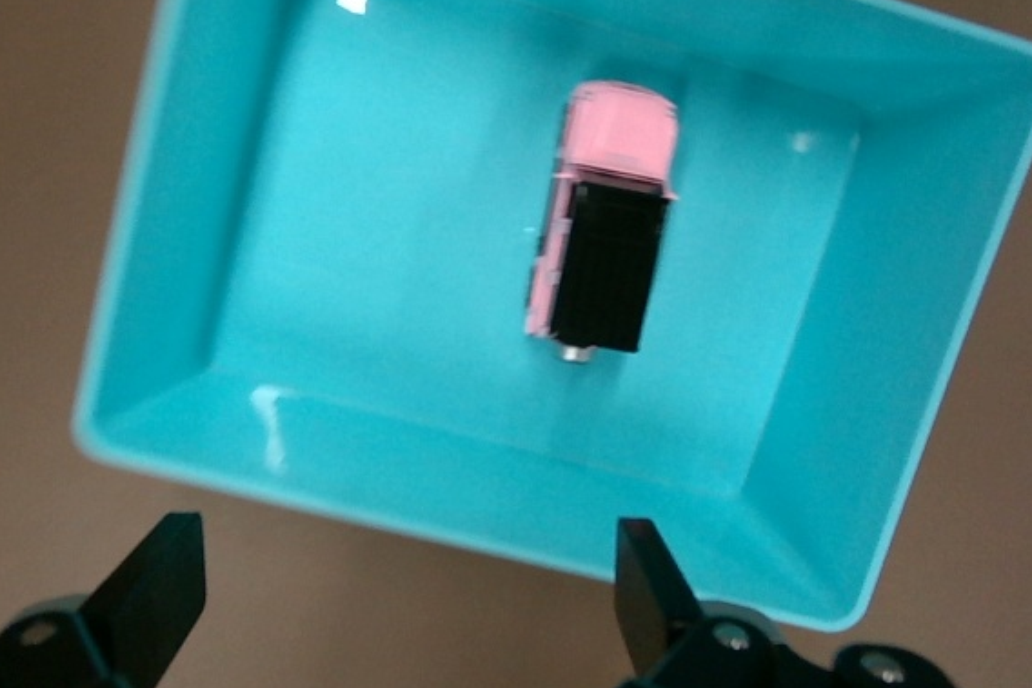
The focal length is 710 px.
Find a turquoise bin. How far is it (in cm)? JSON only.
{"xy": [151, 220], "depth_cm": 27.1}
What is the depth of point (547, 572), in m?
0.375
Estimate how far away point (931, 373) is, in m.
0.279
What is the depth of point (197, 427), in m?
0.300
